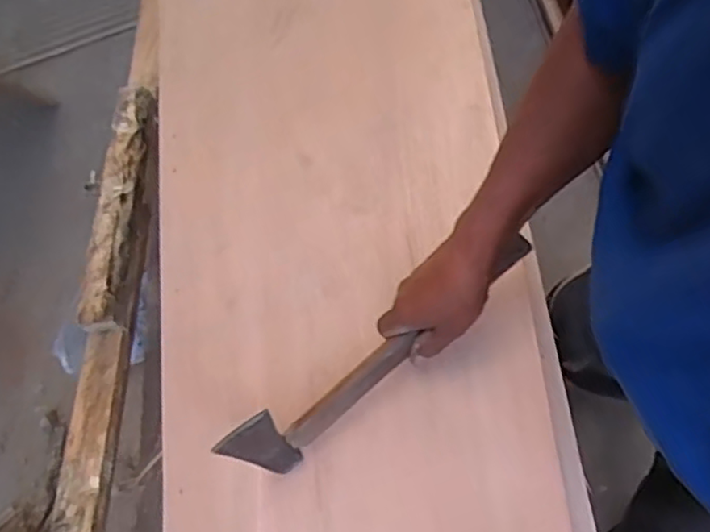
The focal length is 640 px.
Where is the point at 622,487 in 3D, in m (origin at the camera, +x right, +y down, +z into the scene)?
(0.502, 0.416, 1.194)

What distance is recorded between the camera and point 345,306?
0.673 metres

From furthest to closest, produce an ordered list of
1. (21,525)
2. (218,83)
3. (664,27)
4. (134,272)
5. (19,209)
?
(19,209), (21,525), (134,272), (218,83), (664,27)

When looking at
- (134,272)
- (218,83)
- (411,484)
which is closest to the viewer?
(411,484)

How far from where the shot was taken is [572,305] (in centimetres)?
88.0

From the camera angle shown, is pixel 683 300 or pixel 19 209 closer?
pixel 683 300

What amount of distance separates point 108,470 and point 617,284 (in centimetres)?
69.0

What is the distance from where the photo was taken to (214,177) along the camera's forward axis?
747 millimetres

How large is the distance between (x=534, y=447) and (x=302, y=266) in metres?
0.305

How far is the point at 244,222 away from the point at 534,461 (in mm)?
401

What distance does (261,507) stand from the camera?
63.4 centimetres

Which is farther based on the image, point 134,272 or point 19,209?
point 19,209

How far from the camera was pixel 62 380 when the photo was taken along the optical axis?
143.0cm

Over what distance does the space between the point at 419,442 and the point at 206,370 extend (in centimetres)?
23.8

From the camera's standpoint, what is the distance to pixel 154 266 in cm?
138.6

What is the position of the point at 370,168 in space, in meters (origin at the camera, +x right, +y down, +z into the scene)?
(0.018, -0.112, 0.726)

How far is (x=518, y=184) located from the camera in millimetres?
499

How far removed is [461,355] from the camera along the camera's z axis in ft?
2.120

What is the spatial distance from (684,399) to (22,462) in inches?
56.93

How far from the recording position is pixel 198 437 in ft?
2.154

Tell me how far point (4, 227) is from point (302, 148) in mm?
1181

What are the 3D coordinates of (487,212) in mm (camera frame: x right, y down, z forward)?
(108, -43, 515)

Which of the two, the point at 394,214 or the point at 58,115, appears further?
the point at 58,115
